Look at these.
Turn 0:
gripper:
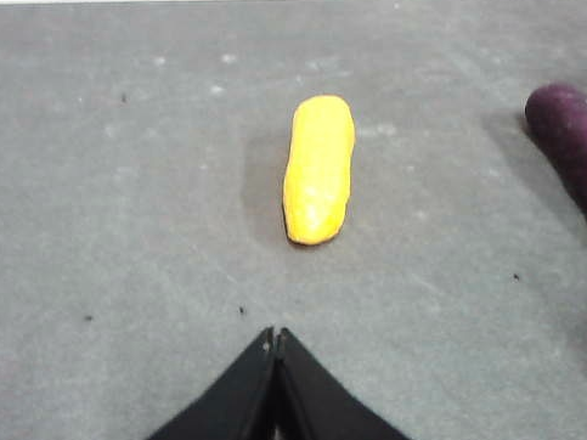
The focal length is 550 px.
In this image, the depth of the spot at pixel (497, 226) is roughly 32.8 cm.
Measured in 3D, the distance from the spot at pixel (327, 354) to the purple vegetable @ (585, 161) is 21.9 cm.
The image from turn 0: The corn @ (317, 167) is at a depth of 31.2 cm.
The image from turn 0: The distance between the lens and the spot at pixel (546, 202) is 35.2 cm.
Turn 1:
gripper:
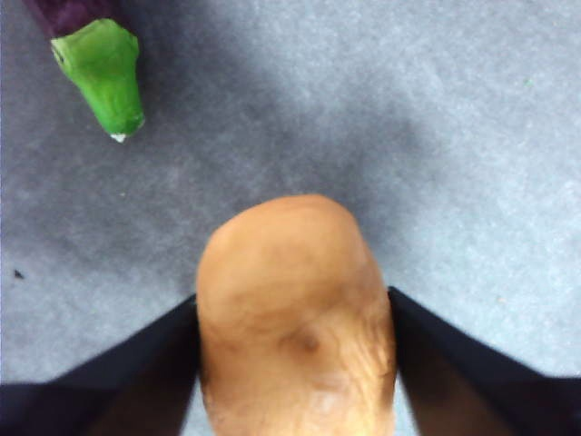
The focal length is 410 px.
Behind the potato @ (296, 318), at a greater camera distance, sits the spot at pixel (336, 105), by 4.7 cm.
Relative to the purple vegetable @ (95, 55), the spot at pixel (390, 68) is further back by 2.5 cm.
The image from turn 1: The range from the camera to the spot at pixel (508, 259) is 15.4 cm.
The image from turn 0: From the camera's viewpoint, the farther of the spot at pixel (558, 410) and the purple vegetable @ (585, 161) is the purple vegetable @ (585, 161).
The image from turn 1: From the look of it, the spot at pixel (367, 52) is 13.8 cm from the camera.
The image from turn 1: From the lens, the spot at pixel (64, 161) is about 13.9 cm away.
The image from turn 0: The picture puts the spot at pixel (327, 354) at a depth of 24.3 cm.
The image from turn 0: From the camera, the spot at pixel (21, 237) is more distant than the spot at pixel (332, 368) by 5.9 cm.
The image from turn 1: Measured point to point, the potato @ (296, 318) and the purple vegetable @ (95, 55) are 9.0 cm apart.
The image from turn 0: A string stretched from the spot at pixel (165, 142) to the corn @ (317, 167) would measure 12.9 cm.
